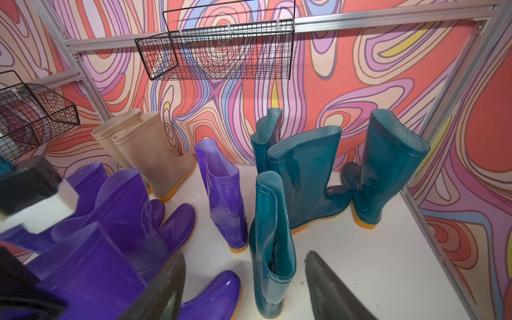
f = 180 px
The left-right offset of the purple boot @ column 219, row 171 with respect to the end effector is 5.4cm left.
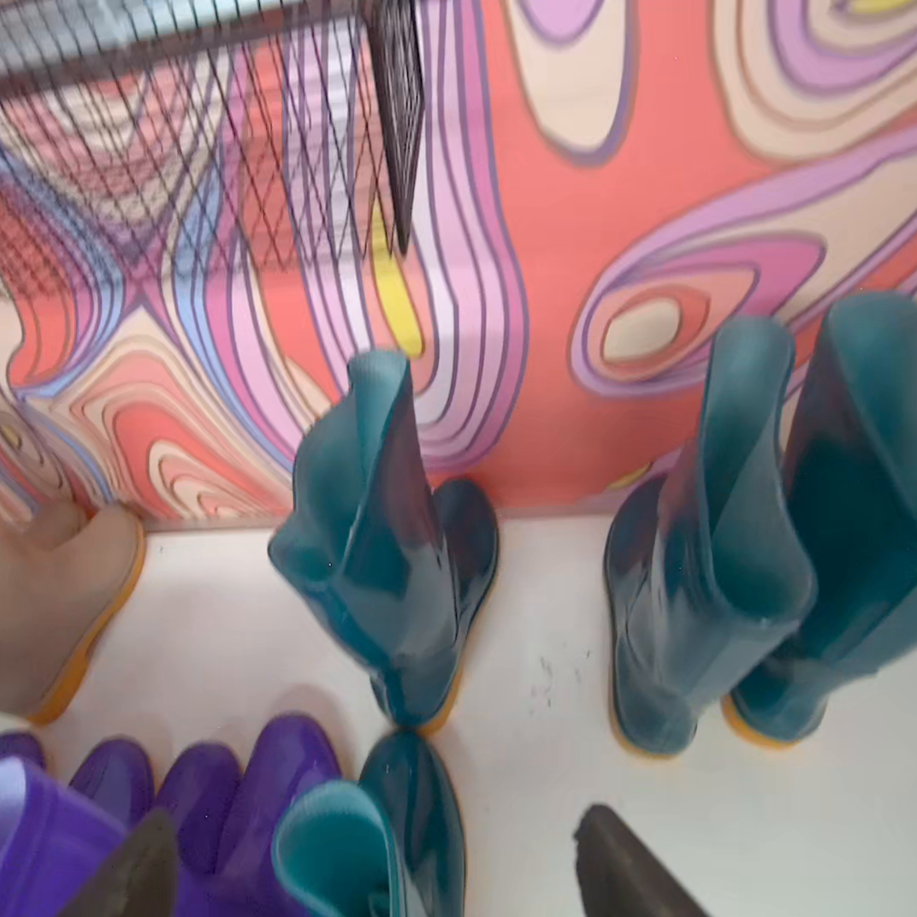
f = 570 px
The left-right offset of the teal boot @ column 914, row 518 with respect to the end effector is 22.4cm right.
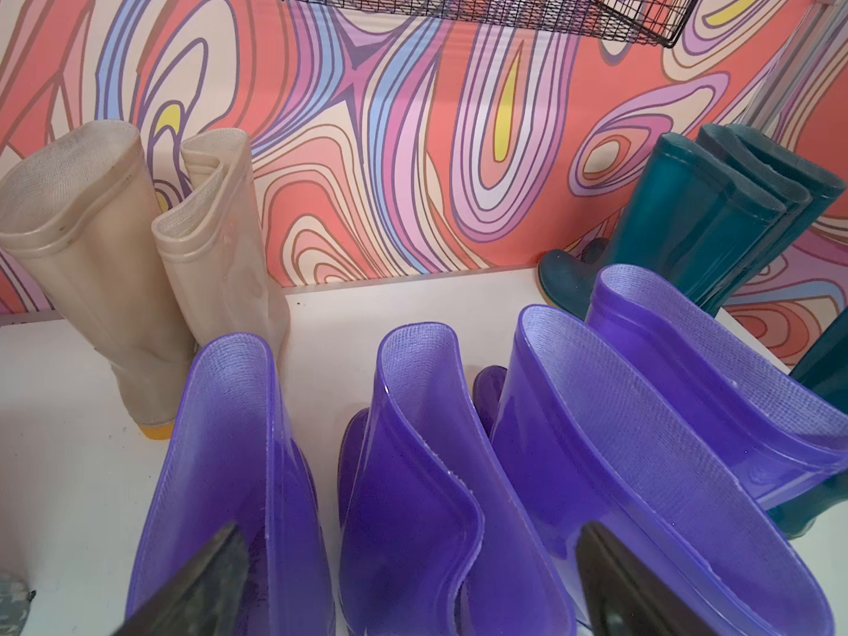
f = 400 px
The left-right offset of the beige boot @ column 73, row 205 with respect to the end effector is 22.2cm left.
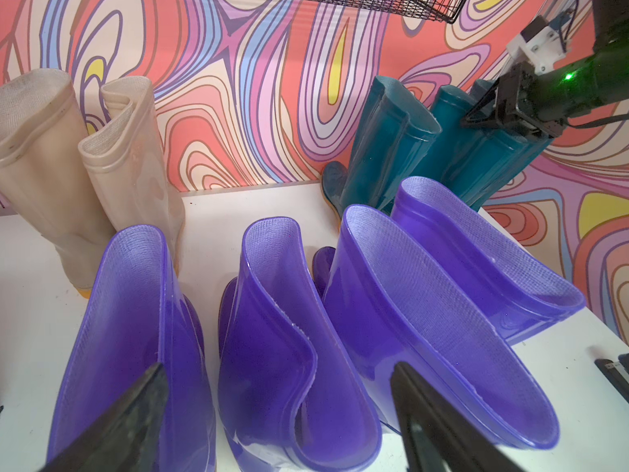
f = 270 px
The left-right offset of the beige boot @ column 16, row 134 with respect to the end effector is 23.1cm left.
